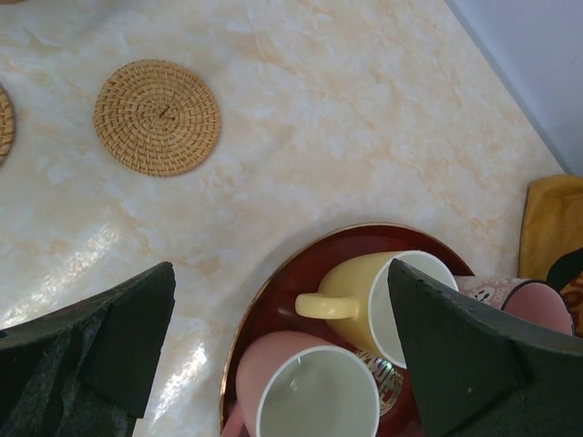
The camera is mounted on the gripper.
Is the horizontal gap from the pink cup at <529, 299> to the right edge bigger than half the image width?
no

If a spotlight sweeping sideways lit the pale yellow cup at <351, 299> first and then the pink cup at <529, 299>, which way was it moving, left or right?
right

